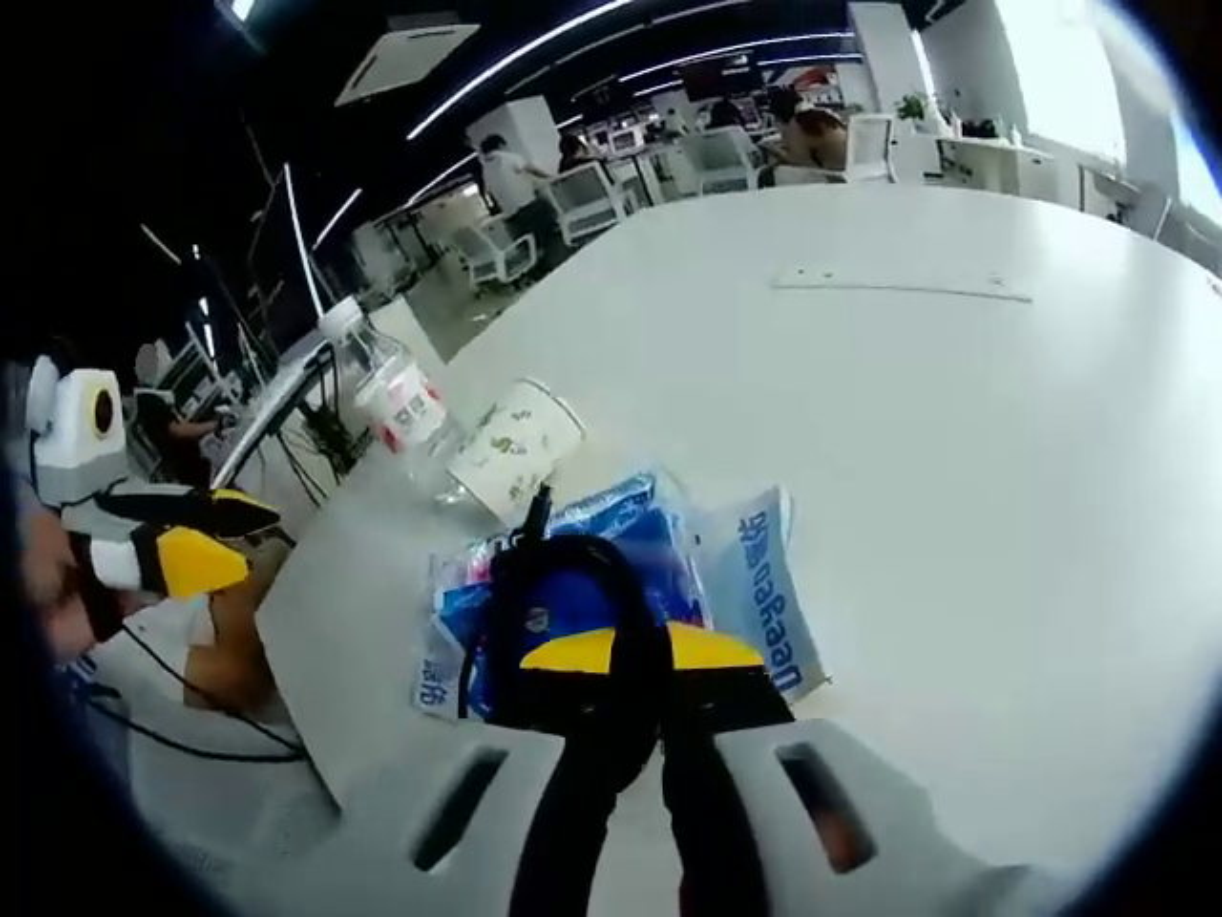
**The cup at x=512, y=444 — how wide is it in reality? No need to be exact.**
Looks like 55 mm.

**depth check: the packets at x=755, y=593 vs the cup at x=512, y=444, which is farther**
The cup is deeper.

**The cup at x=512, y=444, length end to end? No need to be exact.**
Somewhere around 83 mm.

